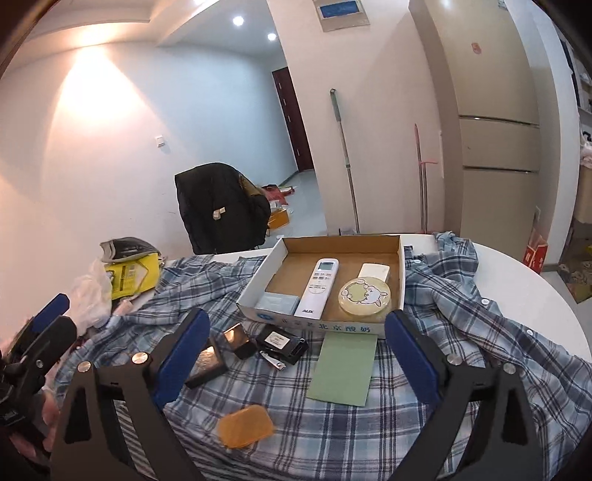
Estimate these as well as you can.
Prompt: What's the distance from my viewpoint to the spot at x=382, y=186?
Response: 1499mm

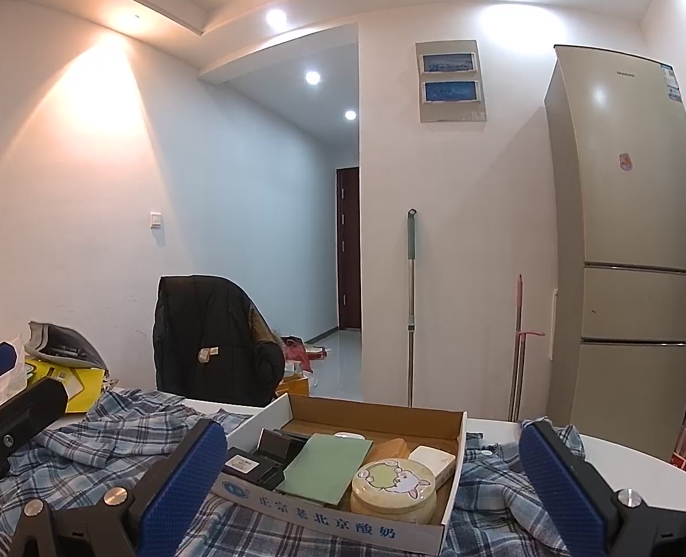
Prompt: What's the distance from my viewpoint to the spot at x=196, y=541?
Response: 213mm

